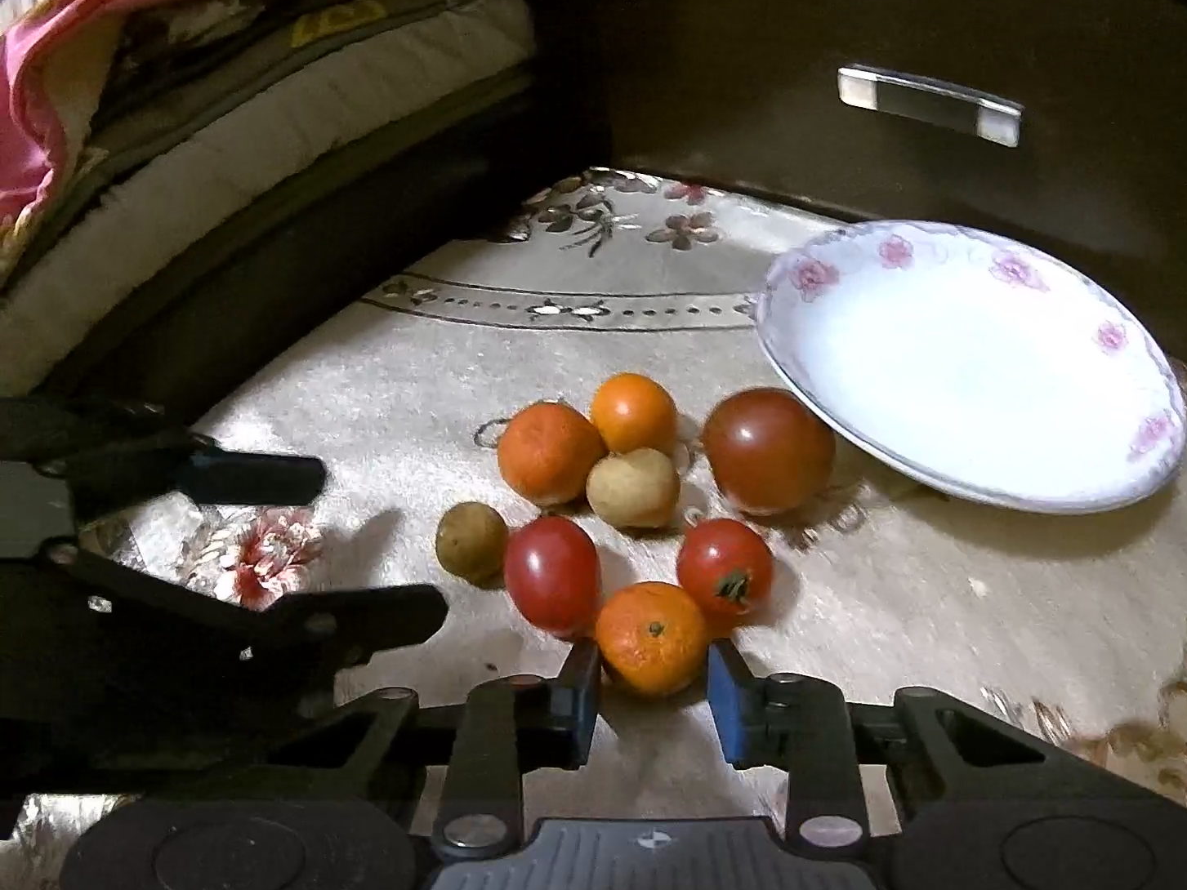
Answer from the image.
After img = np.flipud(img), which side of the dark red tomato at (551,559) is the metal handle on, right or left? right
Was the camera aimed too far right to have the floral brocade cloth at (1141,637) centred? no
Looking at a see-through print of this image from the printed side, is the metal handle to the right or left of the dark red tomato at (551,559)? right
